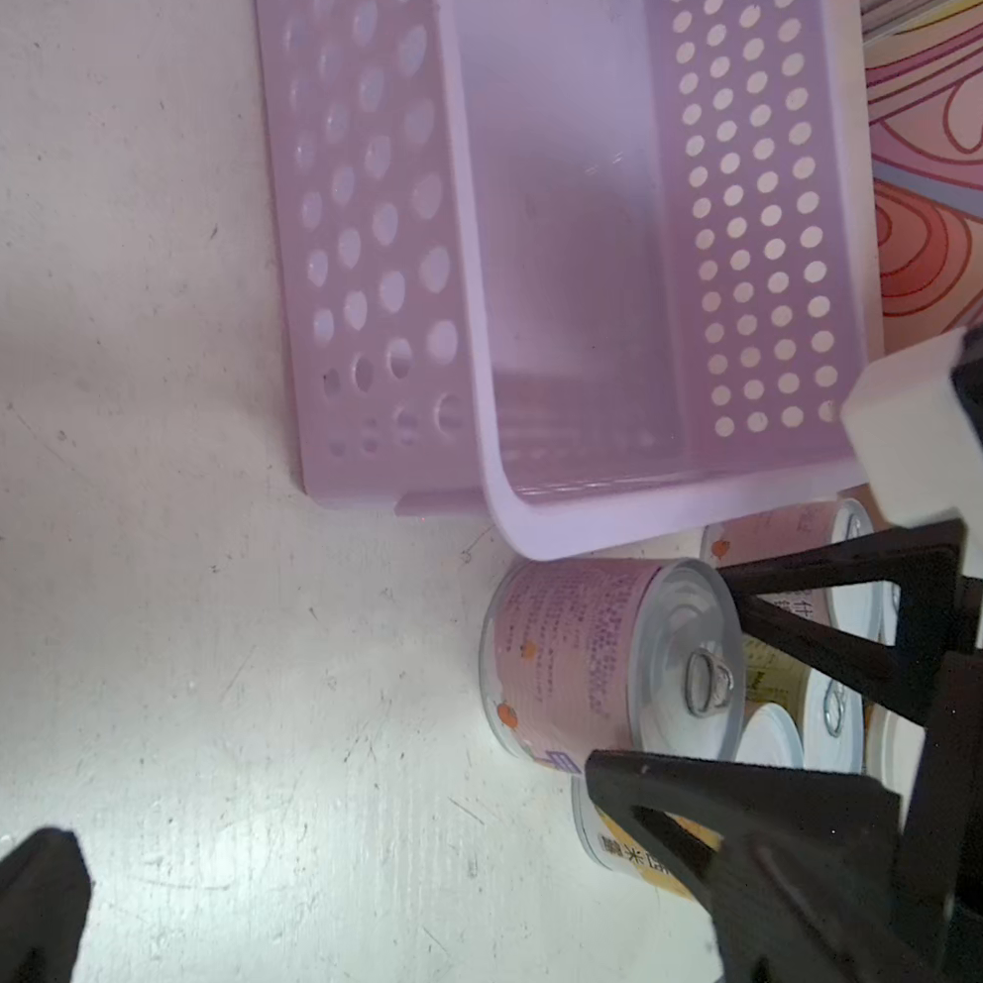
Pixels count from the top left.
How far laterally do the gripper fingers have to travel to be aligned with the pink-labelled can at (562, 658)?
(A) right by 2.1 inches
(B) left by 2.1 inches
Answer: (A)
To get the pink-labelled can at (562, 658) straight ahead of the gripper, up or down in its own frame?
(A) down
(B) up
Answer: (A)
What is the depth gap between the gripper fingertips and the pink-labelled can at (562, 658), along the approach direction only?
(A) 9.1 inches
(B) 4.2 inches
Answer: (B)
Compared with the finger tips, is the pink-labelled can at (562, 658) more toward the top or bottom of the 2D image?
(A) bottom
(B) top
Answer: (B)
